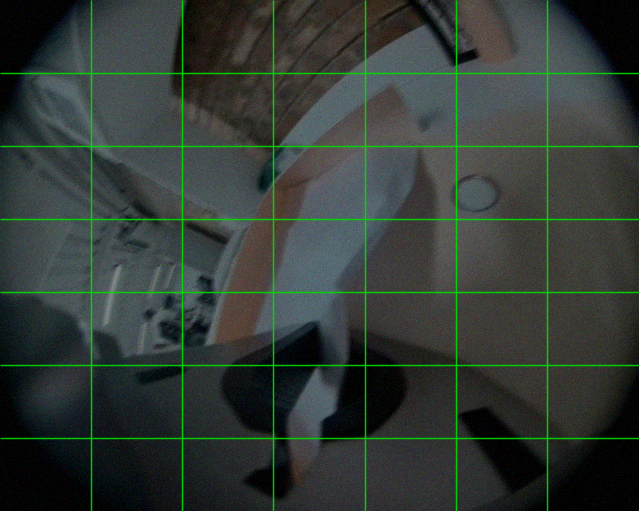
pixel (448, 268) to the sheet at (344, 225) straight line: 89 millimetres
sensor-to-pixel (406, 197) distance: 112 millimetres
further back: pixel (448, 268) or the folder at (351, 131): The folder at (351, 131)
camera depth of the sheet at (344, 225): 134 millimetres
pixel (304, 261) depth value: 150 millimetres
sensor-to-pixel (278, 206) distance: 204 millimetres
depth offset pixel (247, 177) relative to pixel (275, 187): 249 millimetres
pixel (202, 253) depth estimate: 1896 millimetres
